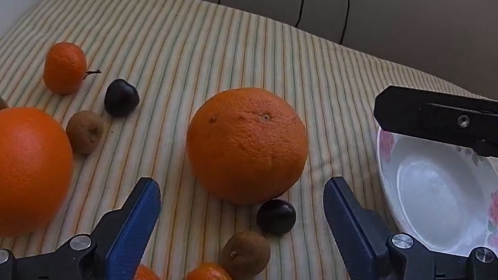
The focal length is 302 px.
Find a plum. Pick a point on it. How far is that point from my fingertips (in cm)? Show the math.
Where the fingertips would meet: at (242, 182), depth ~ 13.1 cm
Plum: at (276, 218), depth ~ 17.1 cm
Forward = object depth - fingertip depth = 17.1 - 13.1 = 4.0 cm
Right of the fingertips ~ 2.0 cm
Down from the fingertips ~ 3.4 cm
Distance = sqrt(forward**2 + right**2 + down**2) = sqrt(4.0**2 + 2.0**2 + 3.4**2) = 5.6 cm
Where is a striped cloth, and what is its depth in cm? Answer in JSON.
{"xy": [200, 52], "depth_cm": 26.7}
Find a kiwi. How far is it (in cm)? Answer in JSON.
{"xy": [246, 254], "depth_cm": 14.2}
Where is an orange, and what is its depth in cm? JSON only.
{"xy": [14, 170], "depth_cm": 10.5}
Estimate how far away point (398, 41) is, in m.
0.506
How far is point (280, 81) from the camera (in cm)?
26.8
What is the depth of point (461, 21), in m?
0.453
